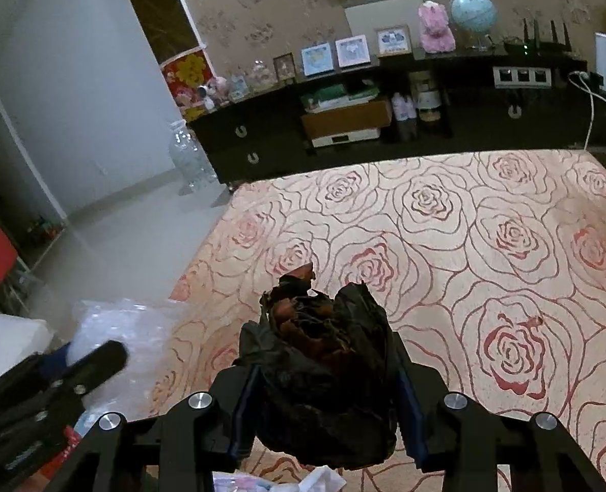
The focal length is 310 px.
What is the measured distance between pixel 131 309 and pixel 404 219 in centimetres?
30.7

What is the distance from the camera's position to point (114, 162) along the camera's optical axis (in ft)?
7.265

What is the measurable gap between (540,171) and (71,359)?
1.836 ft

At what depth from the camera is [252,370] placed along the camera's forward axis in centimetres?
9.4

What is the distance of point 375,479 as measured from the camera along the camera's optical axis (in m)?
0.168

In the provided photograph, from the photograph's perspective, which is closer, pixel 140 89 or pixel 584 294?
pixel 584 294

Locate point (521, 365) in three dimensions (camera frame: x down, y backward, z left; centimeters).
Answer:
(9.0, -18.7, -16.8)

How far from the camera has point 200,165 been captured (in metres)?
1.779

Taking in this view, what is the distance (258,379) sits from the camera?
0.303 ft

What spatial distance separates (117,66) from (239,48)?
942 millimetres

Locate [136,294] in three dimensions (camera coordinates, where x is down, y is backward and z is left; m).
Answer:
(0.200, -1.228, 0.733)

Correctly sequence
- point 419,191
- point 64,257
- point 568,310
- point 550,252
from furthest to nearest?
point 64,257, point 419,191, point 550,252, point 568,310

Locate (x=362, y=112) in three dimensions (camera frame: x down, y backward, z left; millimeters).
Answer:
(-536, -1162, -229)

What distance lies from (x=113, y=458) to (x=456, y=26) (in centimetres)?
134.4

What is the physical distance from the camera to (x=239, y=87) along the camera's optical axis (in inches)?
50.25

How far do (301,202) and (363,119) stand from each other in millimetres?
873

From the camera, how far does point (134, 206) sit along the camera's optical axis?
211.9 centimetres

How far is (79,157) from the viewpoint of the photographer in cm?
226.7

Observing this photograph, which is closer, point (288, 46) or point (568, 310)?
point (568, 310)

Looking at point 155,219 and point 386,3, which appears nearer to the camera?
point 386,3

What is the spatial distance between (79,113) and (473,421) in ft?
9.517

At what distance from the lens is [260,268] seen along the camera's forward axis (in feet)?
1.259

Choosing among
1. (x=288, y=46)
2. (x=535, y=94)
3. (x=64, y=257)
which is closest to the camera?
(x=535, y=94)
